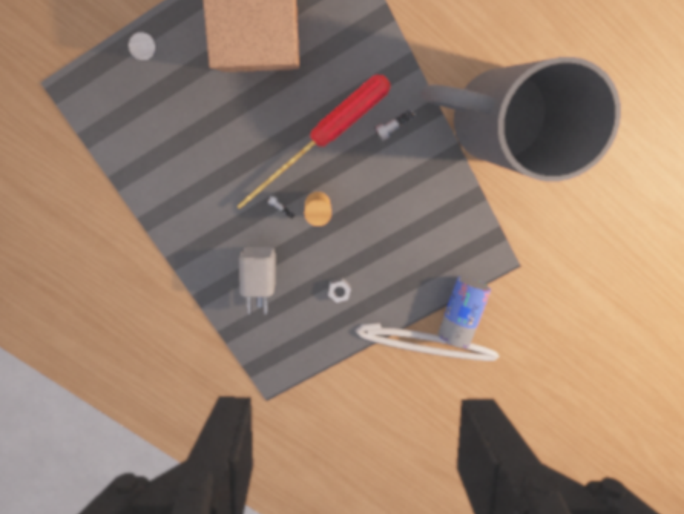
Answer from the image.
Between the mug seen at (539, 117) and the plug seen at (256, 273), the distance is 9.3 inches.
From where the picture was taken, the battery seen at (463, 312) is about 14.7 inches away.
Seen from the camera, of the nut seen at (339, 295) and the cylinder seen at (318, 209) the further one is the nut.
